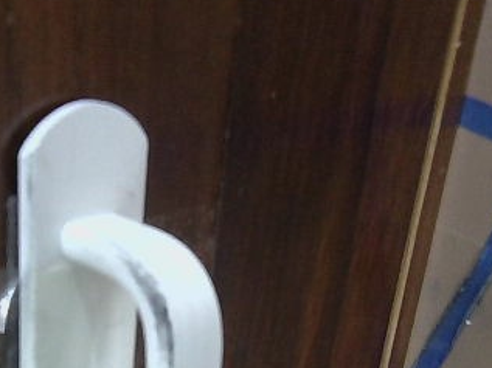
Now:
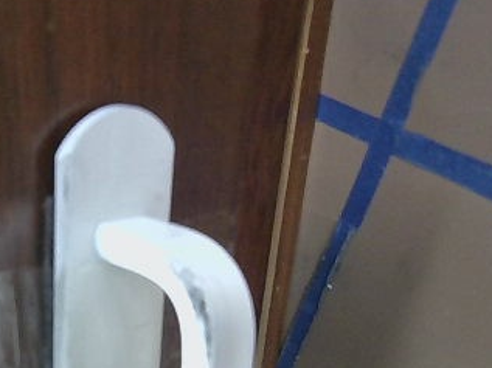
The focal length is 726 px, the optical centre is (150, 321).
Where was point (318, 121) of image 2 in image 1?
[463, 129]
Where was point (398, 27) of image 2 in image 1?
out of view
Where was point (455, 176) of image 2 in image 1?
out of view
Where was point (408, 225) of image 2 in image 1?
out of view
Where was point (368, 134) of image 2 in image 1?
out of view
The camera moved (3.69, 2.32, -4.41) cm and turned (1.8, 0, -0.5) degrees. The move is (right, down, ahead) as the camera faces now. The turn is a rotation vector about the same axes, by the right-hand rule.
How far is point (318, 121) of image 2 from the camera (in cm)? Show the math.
Same point in image 1: (463, 129)
Lens distortion: small
Corrected for the turn = (463, 129) rotated by (-1.8, 0, 0.5) degrees = (462, 156)
Parallax in x = 462 − 318 = 144 px
Pixels from centre = 462 − 150 = 312 px
Depth = (focal length × move right − pixels from centre × move ahead) / parallax = (726 × 3.69 − 312 × (-4.41)) / 144 = (2678.94 − (-1375.92)) / 144 = 4054.86 / 144 = 28.2 cm
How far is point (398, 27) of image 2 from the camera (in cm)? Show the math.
Same point in image 1: out of view, so can't triangulate
Depth by eye ≈ 25.2 cm
